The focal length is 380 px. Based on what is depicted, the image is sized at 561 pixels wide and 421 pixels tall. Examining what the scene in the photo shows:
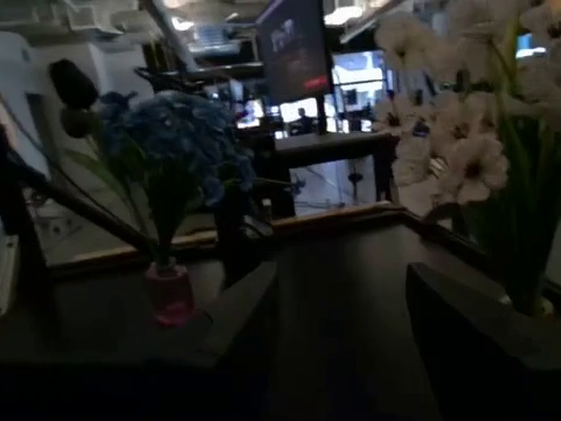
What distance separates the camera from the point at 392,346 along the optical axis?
1.278ft

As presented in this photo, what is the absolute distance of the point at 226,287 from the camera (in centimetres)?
61.2

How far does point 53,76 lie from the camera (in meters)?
0.374

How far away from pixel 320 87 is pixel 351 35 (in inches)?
171.72

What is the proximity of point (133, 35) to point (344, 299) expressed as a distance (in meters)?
5.621

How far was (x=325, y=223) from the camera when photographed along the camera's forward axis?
83.1 cm

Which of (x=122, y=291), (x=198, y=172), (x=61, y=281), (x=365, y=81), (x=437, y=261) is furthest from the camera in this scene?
(x=365, y=81)

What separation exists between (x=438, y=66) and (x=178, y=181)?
11.59 inches

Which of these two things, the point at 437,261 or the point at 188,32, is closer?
the point at 437,261

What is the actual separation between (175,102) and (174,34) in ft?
17.448

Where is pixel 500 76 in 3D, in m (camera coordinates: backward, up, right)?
(-0.188, 0.070, 0.115)

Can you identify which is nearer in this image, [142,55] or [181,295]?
[181,295]

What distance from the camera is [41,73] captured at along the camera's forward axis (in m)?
5.120

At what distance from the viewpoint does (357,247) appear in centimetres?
68.8

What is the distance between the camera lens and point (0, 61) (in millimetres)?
4654

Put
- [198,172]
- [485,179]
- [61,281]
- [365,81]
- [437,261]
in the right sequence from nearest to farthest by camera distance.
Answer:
[485,179]
[198,172]
[437,261]
[61,281]
[365,81]

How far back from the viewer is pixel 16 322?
597 millimetres

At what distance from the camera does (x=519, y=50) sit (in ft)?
0.599

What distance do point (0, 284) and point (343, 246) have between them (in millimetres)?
583

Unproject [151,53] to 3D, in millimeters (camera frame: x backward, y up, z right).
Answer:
(-5287, 2137, -1743)

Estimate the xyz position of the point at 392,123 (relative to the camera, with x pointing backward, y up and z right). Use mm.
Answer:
(-237, 56, 71)

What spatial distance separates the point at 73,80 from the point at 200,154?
0.456 feet

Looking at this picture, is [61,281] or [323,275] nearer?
[323,275]
